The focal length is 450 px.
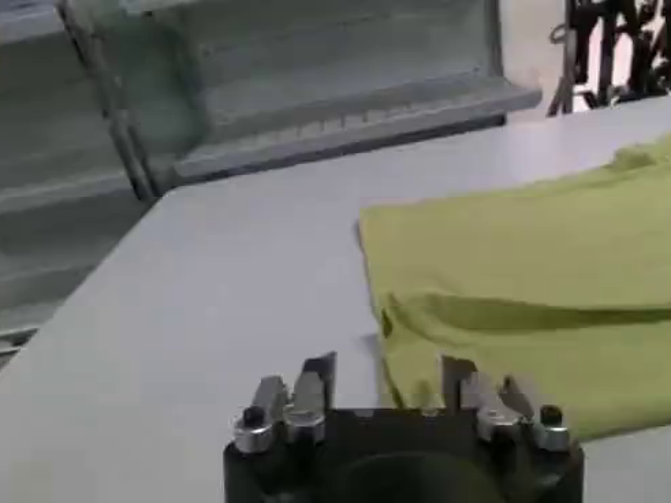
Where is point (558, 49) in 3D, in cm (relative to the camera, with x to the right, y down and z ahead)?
(67.9, -61.4, 133.5)

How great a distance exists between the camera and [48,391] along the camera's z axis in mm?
321

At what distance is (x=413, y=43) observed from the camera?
1.329m

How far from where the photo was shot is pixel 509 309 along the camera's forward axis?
274 millimetres

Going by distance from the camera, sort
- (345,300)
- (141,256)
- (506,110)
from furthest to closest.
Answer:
(506,110) > (141,256) > (345,300)

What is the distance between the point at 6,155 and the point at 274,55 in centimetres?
89.9

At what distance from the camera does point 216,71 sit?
136.4 centimetres

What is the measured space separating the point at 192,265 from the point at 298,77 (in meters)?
1.065

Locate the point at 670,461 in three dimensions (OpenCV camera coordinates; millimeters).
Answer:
(145, 91, 184)

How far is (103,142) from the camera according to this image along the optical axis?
1.439m

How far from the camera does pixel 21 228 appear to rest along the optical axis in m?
1.555

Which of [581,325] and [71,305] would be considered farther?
[71,305]

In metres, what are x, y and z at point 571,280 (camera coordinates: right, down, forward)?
(0.165, 0.020, 0.303)

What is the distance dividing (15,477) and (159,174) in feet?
2.909

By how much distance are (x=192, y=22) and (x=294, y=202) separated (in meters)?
1.030

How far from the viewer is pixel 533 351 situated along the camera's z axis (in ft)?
0.832

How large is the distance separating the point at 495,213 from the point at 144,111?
35.50 inches

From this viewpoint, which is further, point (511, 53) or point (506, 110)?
point (511, 53)

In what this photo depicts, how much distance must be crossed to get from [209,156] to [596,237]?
975 millimetres

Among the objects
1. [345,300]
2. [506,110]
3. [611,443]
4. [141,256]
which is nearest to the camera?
[611,443]

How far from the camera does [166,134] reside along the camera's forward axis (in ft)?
3.735

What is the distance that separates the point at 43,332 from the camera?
398 mm

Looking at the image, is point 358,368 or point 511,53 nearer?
point 358,368
